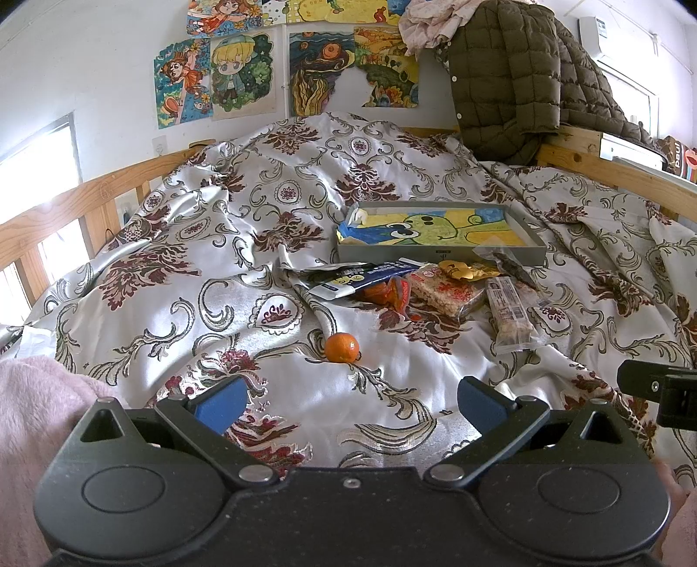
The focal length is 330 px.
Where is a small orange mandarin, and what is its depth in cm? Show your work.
Location: (342, 348)
Edges: (323, 348), (359, 348)
Apparent size = 359 - 323 = 36 px
Actual size ≈ 3.5 cm
Depth = focal length × actual size / apparent size = 330 × 3.5 / 36 = 32.1 cm
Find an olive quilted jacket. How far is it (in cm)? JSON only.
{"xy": [514, 79], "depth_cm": 70.7}
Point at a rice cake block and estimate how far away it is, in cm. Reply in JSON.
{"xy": [449, 291], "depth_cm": 40.0}
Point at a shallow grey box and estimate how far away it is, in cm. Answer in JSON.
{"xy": [440, 254], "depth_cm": 48.5}
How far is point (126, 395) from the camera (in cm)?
21.9
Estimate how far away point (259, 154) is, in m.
0.76
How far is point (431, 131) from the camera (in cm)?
115.8
